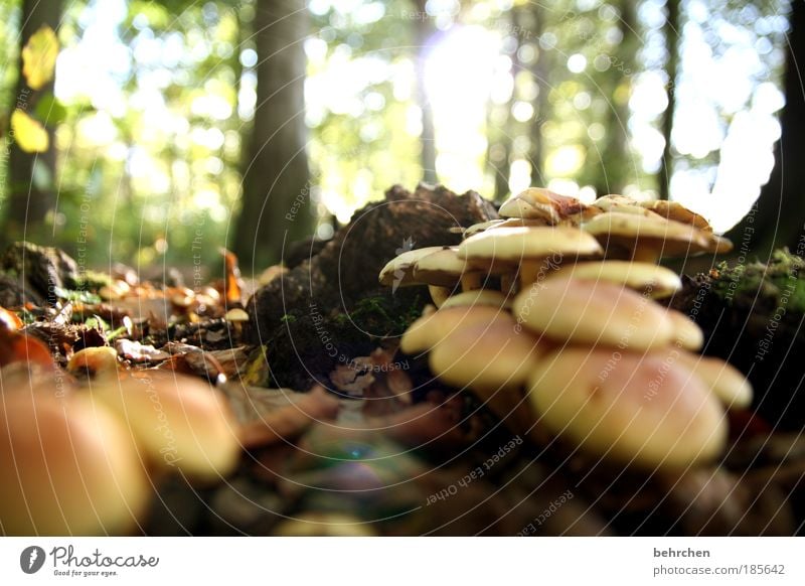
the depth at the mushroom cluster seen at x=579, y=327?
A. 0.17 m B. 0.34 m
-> A.
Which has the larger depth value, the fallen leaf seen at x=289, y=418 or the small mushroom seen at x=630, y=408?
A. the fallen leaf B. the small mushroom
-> A.
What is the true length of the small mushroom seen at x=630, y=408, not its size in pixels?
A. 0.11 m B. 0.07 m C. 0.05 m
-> C.
